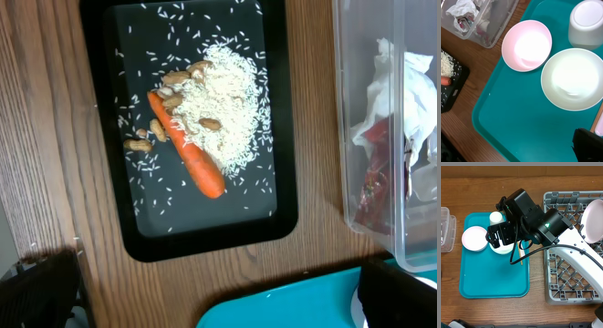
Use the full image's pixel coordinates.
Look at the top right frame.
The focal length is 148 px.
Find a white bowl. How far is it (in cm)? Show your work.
Position in the image: (575, 79)
Endpoints: (575, 48), (575, 110)
Apparent size = 110 - 48 = 62 px
True size ~ 11.9 cm
Distance from the camera = focal length * true size / apparent size = 148 * 11.9 / 62 = 28.4 cm
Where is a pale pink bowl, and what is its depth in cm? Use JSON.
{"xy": [526, 45], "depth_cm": 37.1}
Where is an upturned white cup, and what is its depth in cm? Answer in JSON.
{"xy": [589, 22], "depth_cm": 24.3}
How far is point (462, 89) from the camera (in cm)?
47.1
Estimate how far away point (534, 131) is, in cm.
34.9
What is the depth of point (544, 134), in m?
0.34
